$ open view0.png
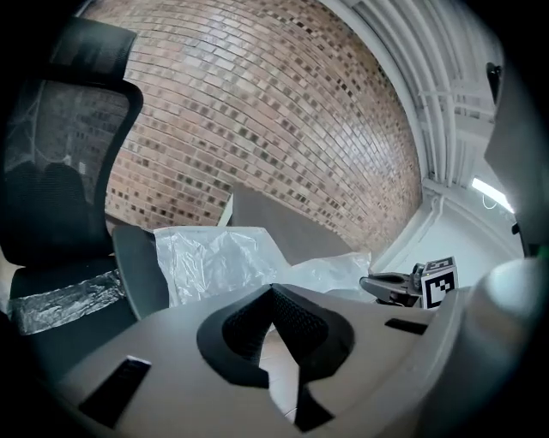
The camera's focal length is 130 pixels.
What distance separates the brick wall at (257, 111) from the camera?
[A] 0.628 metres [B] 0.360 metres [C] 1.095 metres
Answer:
A
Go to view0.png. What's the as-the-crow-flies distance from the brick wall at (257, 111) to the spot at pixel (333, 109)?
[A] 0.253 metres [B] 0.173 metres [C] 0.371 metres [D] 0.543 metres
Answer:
D
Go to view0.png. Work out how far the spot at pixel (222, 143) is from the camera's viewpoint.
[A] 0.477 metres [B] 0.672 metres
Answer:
B
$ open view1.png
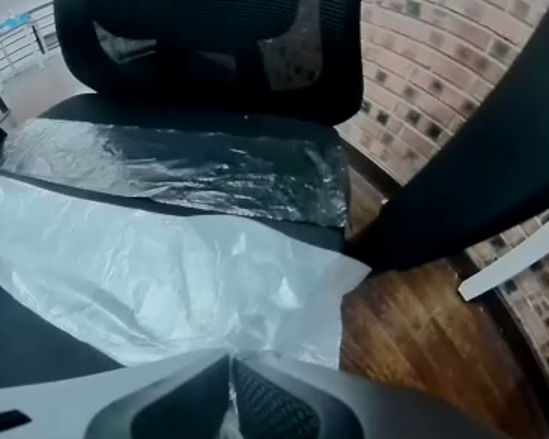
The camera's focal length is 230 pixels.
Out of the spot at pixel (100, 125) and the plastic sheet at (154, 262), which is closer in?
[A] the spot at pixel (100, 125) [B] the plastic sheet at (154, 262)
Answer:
B
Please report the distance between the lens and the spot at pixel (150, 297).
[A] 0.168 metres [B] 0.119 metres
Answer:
B
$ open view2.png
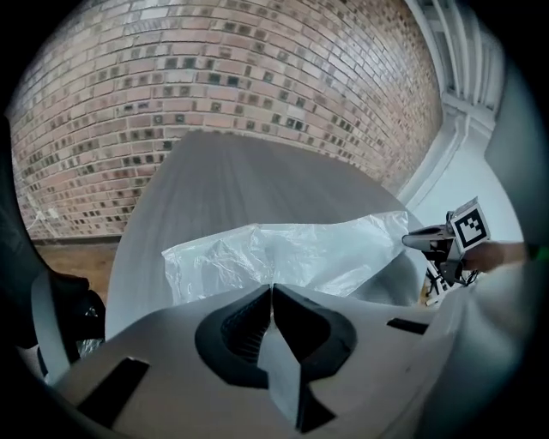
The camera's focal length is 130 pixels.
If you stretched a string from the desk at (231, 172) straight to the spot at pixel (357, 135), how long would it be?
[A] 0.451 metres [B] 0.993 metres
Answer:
B
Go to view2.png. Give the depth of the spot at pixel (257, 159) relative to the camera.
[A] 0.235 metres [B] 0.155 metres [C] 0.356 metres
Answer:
C
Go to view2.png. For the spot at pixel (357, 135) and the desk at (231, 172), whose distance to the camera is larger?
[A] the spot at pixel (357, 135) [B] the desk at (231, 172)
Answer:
A
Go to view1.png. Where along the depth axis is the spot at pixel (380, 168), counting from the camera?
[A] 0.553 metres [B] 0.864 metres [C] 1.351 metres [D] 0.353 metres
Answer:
B
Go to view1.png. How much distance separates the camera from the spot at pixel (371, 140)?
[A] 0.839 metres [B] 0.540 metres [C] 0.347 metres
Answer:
A
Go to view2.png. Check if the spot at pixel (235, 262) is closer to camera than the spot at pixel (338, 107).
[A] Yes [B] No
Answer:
A
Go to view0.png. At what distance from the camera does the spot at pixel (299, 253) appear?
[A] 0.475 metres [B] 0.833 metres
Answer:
A
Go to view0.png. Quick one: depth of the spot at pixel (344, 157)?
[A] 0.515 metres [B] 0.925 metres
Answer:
B
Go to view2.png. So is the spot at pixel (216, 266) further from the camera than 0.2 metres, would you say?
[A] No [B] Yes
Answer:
A
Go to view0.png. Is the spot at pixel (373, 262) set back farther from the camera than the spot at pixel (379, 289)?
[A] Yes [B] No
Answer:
A
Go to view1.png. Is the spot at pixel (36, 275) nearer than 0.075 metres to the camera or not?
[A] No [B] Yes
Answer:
A
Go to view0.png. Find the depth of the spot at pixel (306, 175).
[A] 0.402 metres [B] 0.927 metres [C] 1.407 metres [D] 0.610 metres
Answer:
B
